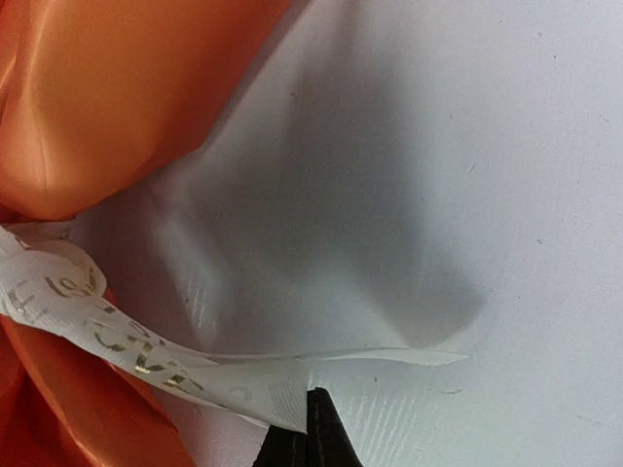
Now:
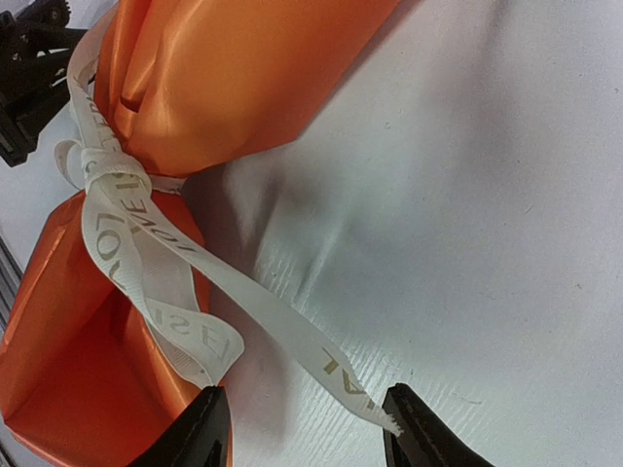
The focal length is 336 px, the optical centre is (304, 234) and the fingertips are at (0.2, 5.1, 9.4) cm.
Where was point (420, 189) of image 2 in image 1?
[343, 164]
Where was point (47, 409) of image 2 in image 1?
out of view
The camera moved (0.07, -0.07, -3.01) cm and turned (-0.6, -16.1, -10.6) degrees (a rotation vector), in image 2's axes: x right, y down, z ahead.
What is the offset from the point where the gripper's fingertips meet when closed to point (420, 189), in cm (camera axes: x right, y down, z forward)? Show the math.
In image 1: (343, 164)
Lens distortion: too large to triangulate
Depth: about 14.4 cm
Right of the camera: about 5.2 cm
Down from the camera: about -2.0 cm
From the fingertips = (right, down, depth) - fingertips = (5.2, -2.0, 14.4) - (0.2, 5.1, 9.4) = (5.0, -7.1, 5.0) cm
Between the fingers? no
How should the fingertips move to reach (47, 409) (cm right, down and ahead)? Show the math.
In image 1: out of view, so can't triangulate
Depth: about 10.7 cm
Right of the camera: about -11.7 cm
Down from the camera: about 8.0 cm
From the fingertips = (right, down, depth) - fingertips = (-11.7, 8.0, 10.7) - (0.2, 5.1, 9.4) = (-11.9, 2.9, 1.3) cm
Between the fingers? no
